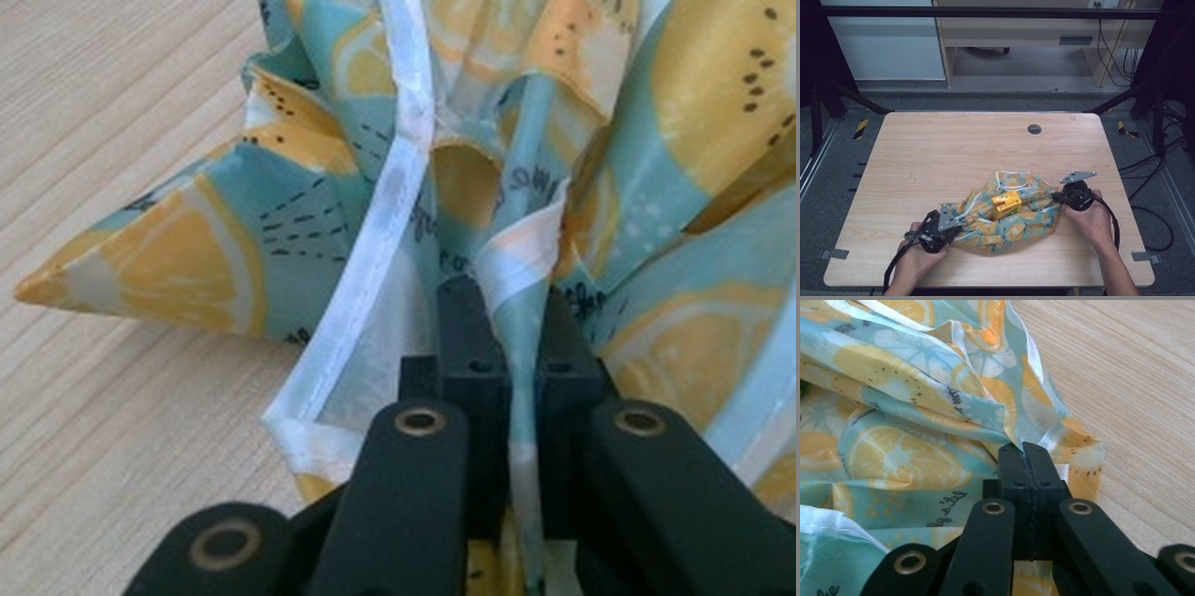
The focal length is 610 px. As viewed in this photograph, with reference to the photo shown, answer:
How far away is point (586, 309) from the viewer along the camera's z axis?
0.333 ft

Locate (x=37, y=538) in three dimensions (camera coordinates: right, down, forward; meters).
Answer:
(-0.068, 0.046, 0.119)

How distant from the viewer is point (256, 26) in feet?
0.531

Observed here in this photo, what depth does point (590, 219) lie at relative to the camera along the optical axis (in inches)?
3.93

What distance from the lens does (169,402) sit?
0.125m

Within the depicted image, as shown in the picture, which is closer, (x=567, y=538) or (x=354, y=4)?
(x=567, y=538)

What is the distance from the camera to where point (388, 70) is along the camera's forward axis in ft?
0.398

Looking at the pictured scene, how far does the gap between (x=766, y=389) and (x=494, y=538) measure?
0.143 feet

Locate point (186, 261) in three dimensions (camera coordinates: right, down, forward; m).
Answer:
(-0.037, -0.006, 0.109)

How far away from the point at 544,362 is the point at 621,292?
1.11 inches

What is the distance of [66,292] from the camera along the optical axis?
10.0cm

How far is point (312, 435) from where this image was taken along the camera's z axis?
0.095 metres

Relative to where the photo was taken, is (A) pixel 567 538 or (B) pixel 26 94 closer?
(A) pixel 567 538

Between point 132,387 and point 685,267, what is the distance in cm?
10.8

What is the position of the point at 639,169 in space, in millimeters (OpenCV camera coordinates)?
(39, -21, 96)

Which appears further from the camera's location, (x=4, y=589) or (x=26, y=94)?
(x=26, y=94)

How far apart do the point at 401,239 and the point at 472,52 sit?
0.163 ft

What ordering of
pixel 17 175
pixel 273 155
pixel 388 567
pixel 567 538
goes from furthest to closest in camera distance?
pixel 17 175 > pixel 273 155 > pixel 567 538 > pixel 388 567

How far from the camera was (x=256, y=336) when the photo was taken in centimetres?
12.5

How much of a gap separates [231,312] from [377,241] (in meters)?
0.040

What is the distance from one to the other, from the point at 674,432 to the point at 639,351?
0.090ft

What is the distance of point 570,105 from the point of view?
0.309ft

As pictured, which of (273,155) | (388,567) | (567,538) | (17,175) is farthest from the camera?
(17,175)
